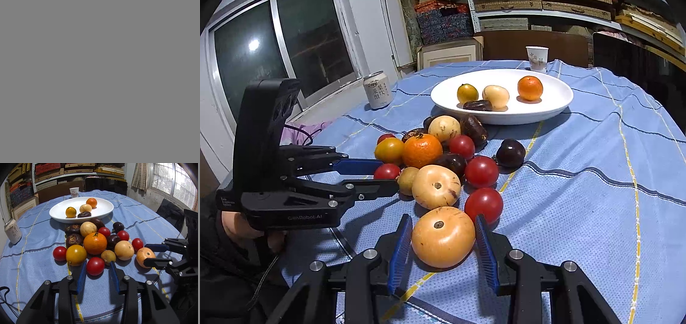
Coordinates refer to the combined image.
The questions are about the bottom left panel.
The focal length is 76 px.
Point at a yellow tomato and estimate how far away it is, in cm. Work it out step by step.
Position in the image: (76, 255)
Endpoints: (65, 255), (87, 255)
Apparent size = 87 − 65 = 22 px
Physical size ≈ 3.6 cm
Distance = focal length × physical size ÷ apparent size = 76 × 3.6 ÷ 22 = 12.4 cm
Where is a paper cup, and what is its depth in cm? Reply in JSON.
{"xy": [73, 192], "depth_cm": 43.8}
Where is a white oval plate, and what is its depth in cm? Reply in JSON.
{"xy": [105, 204], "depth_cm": 30.9}
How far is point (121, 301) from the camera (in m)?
0.091
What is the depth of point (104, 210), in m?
0.282
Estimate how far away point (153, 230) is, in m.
0.232
